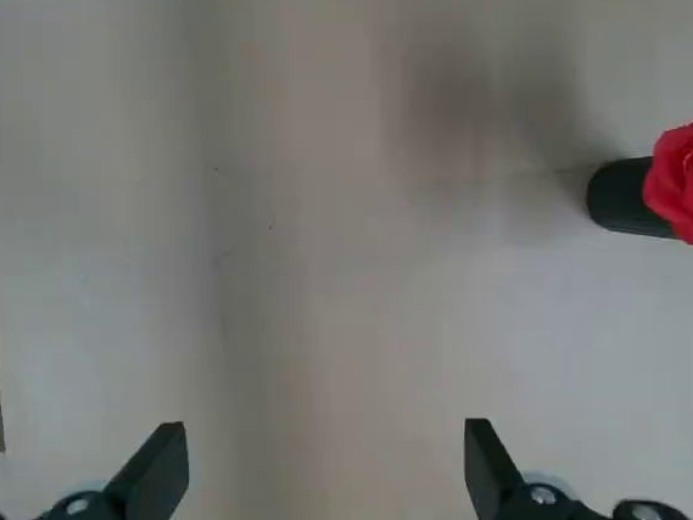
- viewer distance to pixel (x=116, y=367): 64cm
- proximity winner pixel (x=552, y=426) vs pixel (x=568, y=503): pixel (x=568, y=503)
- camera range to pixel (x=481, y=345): 65cm
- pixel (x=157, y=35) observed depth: 58cm
